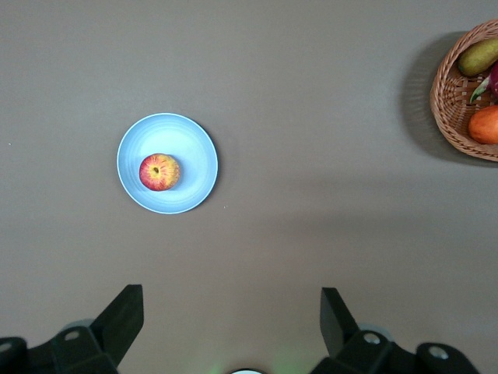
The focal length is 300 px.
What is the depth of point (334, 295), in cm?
13.9
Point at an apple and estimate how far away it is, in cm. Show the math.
Position in the image: (159, 169)
Edges: (139, 172), (179, 172)
Size in the image = 179 - 139 = 40 px
Real size ≈ 7.2 cm
Distance = focal length × real size / size in the image = 300 × 7.2 / 40 = 54.0 cm
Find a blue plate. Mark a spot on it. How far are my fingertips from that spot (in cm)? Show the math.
Where the fingertips would meet: at (232, 304), depth ≈ 16.4 cm
Blue plate: at (172, 134), depth ≈ 60.2 cm
Ahead = object depth - fingertip depth = 60.2 - 16.4 = 43.8 cm
Right of the fingertips ≈ -14.8 cm
Down from the fingertips ≈ -17.4 cm
Distance = √(ahead² + right² + down²) = √(43.8² + (-14.8)² + (-17.4)²) = 49.4 cm
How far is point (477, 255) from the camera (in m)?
0.660
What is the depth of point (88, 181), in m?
0.621
